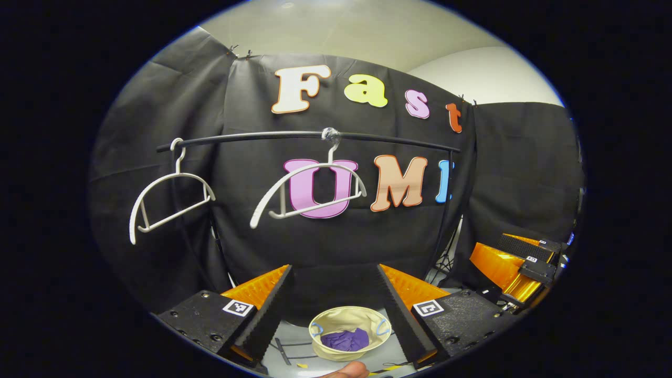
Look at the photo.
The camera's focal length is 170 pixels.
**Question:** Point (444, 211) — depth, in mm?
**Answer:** approximately 532 millimeters

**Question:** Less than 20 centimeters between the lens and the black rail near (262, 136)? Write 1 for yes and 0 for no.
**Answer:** 0

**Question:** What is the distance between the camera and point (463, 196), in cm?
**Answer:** approximately 89.7 centimeters

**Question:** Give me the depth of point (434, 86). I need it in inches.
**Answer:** approximately 29.6 inches

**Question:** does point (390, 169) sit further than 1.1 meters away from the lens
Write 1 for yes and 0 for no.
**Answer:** 0

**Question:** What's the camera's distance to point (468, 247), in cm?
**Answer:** approximately 92.2 centimeters

